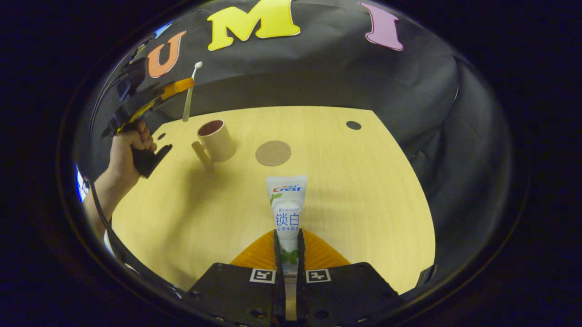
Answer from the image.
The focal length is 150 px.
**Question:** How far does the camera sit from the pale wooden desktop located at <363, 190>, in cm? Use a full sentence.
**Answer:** The pale wooden desktop located at <363, 190> lies at roughly 29 cm from the camera.

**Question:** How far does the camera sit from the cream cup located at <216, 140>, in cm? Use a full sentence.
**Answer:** The cream cup located at <216, 140> lies at roughly 31 cm from the camera.

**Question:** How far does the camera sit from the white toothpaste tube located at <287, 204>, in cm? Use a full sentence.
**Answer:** The white toothpaste tube located at <287, 204> lies at roughly 15 cm from the camera.

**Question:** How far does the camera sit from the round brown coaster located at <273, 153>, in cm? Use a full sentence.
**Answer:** The round brown coaster located at <273, 153> lies at roughly 38 cm from the camera.

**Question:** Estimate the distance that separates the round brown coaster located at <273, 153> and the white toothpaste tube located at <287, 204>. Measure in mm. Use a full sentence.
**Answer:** The distance of the round brown coaster located at <273, 153> from the white toothpaste tube located at <287, 204> is about 250 mm.

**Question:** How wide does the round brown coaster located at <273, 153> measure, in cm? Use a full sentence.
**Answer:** The true width of the round brown coaster located at <273, 153> is 9 cm.

